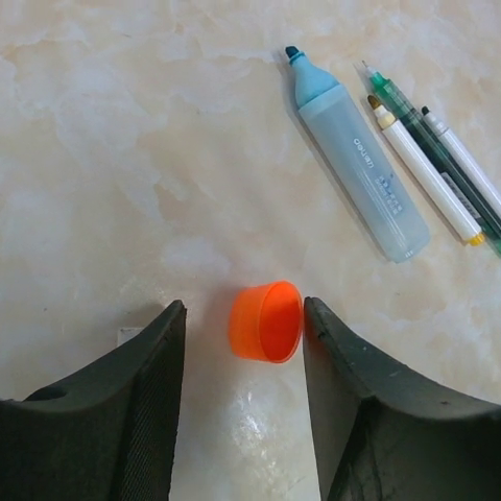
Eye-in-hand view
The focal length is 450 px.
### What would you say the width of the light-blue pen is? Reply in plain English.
About 23 mm.

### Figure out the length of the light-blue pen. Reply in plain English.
around 103 mm

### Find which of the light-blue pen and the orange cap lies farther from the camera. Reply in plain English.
The light-blue pen, I'd say.

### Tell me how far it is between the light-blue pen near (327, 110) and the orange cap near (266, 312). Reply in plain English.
Roughly 91 mm.

